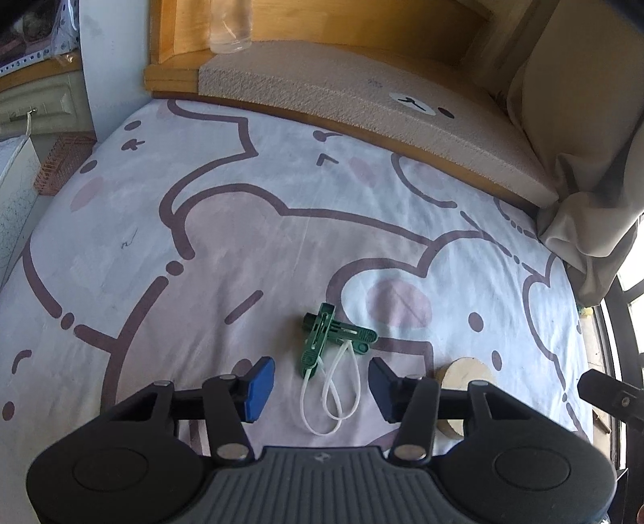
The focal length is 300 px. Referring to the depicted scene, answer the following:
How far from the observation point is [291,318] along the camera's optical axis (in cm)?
21.2

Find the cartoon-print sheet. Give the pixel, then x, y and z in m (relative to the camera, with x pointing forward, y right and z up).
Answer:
(241, 242), at (0.230, -0.063, 0.041)

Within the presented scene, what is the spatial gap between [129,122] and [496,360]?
0.498m

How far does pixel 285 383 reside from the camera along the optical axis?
190mm

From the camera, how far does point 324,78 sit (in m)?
0.294

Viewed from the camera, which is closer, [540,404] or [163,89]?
[540,404]

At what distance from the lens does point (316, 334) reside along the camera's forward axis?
0.191 m

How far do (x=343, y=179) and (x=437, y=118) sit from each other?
0.167 meters

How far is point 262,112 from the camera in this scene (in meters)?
0.315

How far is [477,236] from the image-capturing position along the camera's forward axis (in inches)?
12.58

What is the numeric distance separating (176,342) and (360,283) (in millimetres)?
145

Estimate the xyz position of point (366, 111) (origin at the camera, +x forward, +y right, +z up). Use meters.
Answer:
(0.301, 0.053, 0.213)

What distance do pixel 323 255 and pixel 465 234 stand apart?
18.2 cm

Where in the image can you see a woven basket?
(60, 165)

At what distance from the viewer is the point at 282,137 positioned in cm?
30.7

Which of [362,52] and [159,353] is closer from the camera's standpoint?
[159,353]

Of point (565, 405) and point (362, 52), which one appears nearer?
point (565, 405)

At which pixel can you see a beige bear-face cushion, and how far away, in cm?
(362, 100), 29.0 cm

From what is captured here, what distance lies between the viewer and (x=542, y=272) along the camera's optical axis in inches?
13.43

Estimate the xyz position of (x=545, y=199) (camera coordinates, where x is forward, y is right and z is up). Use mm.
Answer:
(356, 350, 149)
